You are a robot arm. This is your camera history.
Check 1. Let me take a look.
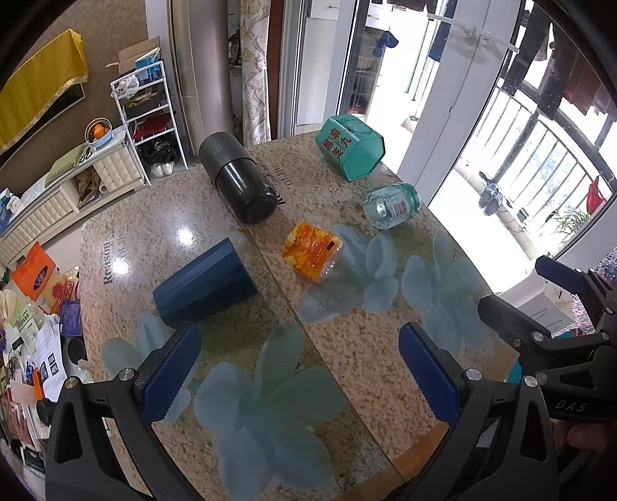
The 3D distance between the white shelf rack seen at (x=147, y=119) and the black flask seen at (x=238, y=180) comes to fifty-nine inches.
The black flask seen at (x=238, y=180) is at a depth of twelve inches.
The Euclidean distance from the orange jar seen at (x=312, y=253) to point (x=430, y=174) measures twenty-five inches.
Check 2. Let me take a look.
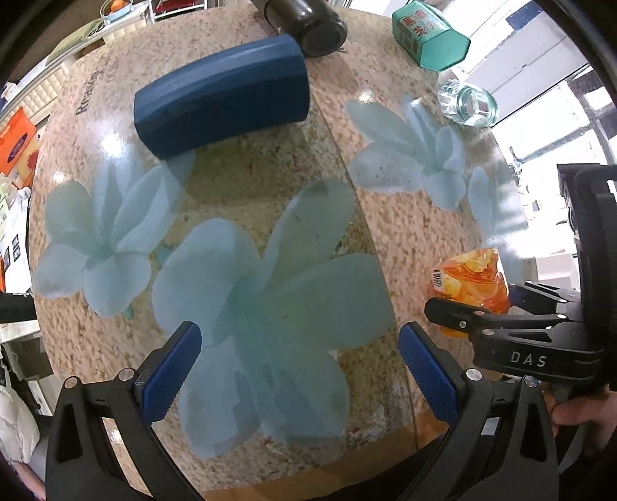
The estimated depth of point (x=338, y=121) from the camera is seven inches.
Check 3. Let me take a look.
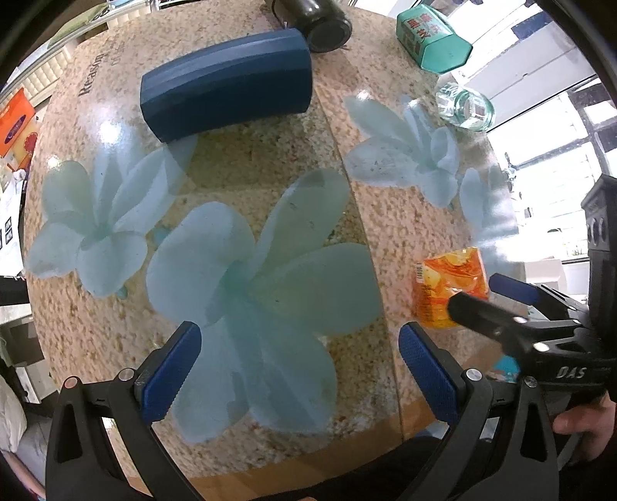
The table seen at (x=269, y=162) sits seven inches from the camera.
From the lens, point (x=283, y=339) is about six inches away.
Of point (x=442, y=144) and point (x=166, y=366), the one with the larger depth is point (x=442, y=144).
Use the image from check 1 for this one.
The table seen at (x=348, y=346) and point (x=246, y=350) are five inches apart.
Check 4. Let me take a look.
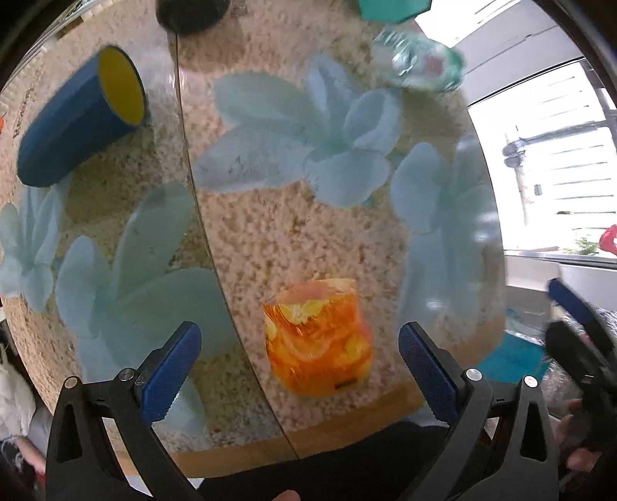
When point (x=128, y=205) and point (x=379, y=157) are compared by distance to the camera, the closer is point (x=128, y=205).
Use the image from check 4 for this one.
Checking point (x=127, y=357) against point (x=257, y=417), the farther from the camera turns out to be point (x=257, y=417).
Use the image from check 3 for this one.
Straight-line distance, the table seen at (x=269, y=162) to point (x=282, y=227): two inches.
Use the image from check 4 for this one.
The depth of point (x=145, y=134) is five inches.
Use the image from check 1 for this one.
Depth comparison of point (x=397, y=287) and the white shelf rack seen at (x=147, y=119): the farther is the white shelf rack seen at (x=147, y=119).
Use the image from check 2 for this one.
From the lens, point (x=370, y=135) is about eight inches away.
